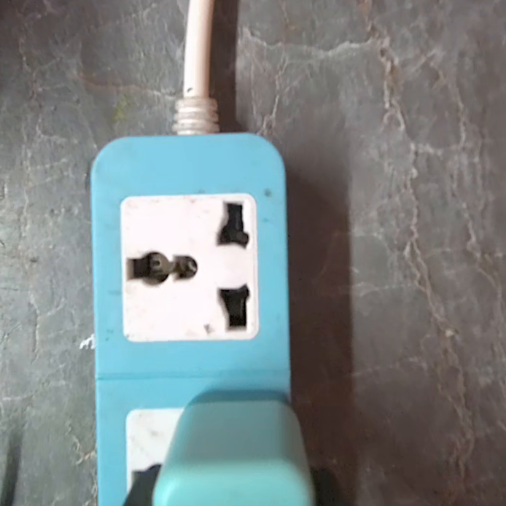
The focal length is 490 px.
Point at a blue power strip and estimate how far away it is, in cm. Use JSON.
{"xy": [149, 375], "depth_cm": 12.2}
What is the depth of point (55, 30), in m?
0.153
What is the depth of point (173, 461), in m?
0.081
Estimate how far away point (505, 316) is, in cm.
15.1
